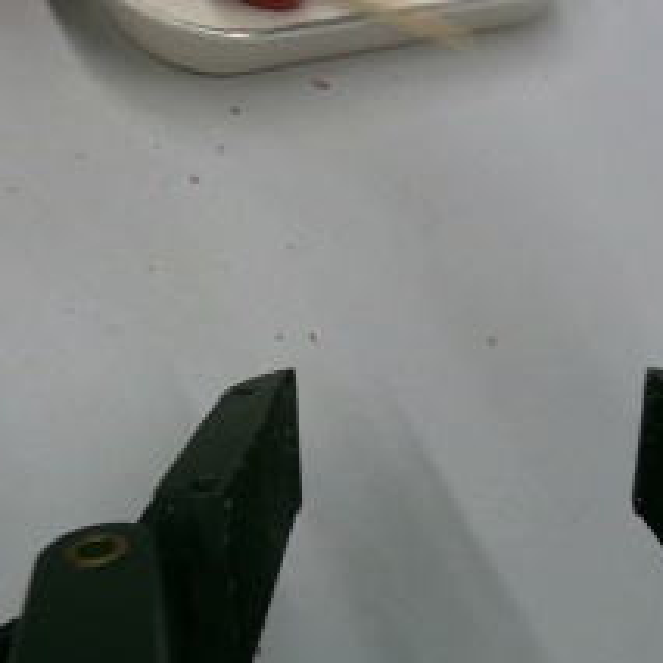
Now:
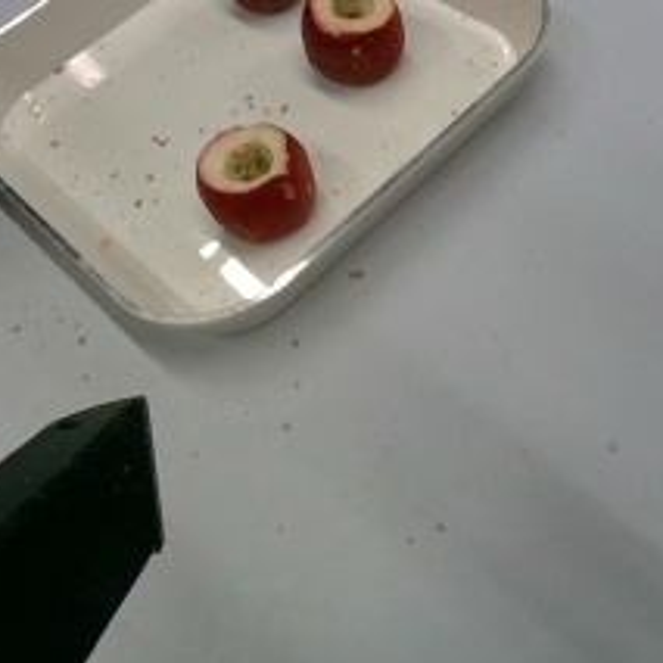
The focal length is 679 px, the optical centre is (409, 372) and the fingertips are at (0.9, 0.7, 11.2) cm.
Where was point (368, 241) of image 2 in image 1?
[344, 61]
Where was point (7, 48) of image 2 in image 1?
out of view
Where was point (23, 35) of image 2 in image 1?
out of view
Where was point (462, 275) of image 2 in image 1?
[418, 138]
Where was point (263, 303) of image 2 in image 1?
[226, 42]
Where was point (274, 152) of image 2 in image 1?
out of view
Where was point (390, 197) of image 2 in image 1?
[376, 28]
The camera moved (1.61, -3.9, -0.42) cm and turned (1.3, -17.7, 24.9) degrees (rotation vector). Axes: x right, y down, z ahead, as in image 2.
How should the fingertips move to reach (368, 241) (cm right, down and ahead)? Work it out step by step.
Same point in image 1: (344, 61)
Lens distortion: small
Without the rotation = (344, 61) rotated by (-1.3, 17.7, -24.9) degrees = (428, 93)
Shift in y = 93 - 241 = -148 px
Pixels from centre = 93 - 372 = -279 px
Depth = (focal length · move down - pixels from centre · move ahead) / shift = (679 · (-3.9) - (-279) · (-0.42)) / (-148) = (-2648.1 - 117.18) / (-148) = -2765.28 / (-148) = 18.7 cm
Right of the camera = (x - centre x) · depth / focal length = (368 - 409) · 18.7 / 679 = -1.1 cm
Down from the camera = (y - centre y) · depth / focal length = (241 - 372) · 18.7 / 679 = -3.6 cm
From the fingertips = (right, down, depth) - fingertips = (-1.1, -3.6, 18.7) - (0.9, 0.7, 11.2) = (-2.0, -4.3, 7.5) cm
If I closed now, would that point be between the fingertips? no
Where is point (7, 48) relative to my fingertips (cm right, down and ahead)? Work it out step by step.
Same point in image 1: out of view, so can't triangulate
Depth ≈ 22.1 cm
Right of the camera ≈ -13.2 cm
Down from the camera ≈ -10.7 cm
From the fingertips = (right, down, depth) - fingertips = (-13.2, -10.7, 22.1) - (0.9, 0.7, 11.2) = (-14.1, -11.4, 10.9) cm
If I closed now, would that point be between the fingertips? no
